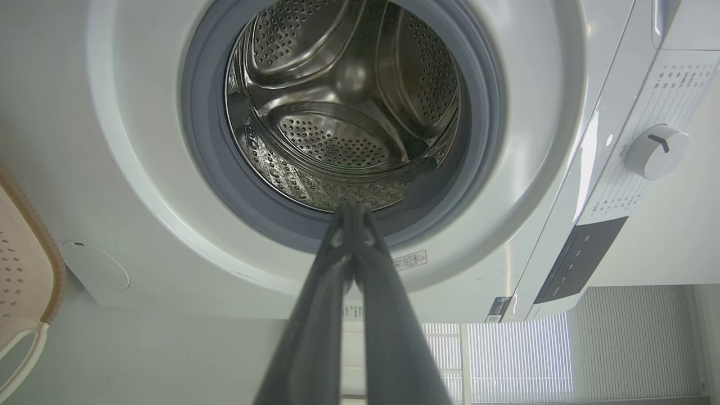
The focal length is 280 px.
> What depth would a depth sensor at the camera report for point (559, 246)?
35.9cm.
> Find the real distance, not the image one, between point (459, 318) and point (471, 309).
2.7cm.
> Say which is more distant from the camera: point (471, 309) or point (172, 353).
Point (172, 353).
